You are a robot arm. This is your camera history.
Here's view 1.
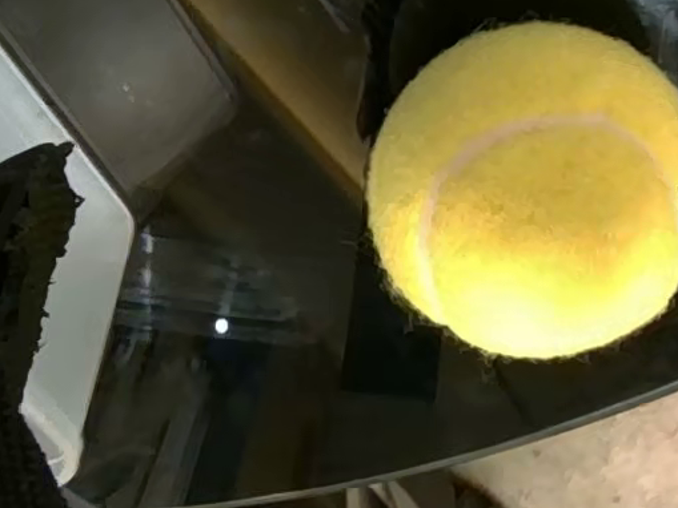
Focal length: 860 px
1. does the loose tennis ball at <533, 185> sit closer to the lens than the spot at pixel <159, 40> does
Yes.
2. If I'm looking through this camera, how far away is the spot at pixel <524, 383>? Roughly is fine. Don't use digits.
Two hundred forty-seven millimetres.
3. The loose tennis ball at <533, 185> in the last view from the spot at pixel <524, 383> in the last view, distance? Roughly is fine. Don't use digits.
One hundred fourteen millimetres.
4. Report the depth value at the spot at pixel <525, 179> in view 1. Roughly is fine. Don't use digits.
One hundred forty-six millimetres.
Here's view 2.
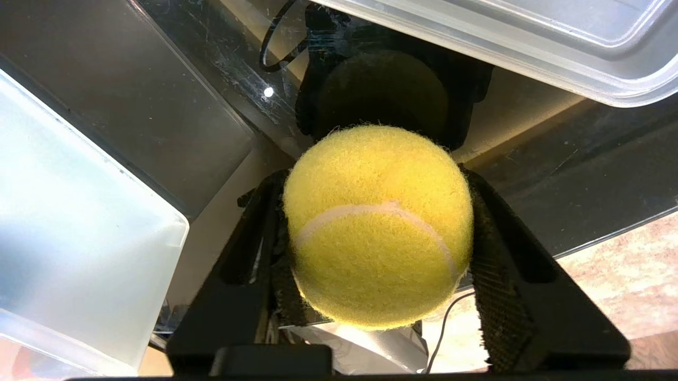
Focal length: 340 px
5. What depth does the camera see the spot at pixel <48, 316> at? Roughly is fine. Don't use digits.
One hundred fourteen millimetres.
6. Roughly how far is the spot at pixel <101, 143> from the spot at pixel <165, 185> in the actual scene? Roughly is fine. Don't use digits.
Thirty-one millimetres.
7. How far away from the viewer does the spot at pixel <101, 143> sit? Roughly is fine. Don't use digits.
One hundred forty-seven millimetres.
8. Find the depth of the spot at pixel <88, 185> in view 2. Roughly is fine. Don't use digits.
One hundred forty-one millimetres.
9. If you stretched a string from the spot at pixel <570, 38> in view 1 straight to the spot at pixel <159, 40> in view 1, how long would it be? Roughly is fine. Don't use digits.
Ninety-six millimetres.
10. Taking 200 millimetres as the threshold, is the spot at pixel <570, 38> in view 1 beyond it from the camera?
No.
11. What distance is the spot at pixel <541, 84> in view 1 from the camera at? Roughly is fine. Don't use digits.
One hundred forty-nine millimetres.
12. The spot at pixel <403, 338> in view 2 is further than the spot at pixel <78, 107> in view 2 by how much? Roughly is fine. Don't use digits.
Five hundred forty-three millimetres.
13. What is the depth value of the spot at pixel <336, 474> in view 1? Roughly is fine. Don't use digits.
Two hundred eighty-two millimetres.
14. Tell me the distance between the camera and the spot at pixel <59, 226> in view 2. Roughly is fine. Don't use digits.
One hundred twenty-seven millimetres.
